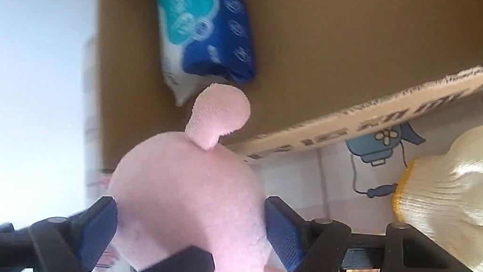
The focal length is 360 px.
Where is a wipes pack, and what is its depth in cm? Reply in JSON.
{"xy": [206, 43], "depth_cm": 30.3}
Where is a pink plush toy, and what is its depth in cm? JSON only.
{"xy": [180, 188], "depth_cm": 12.7}
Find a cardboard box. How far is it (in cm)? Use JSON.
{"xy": [392, 3], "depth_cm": 25.1}
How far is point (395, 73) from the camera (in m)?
0.246
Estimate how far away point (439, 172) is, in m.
0.182
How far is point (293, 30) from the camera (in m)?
0.309
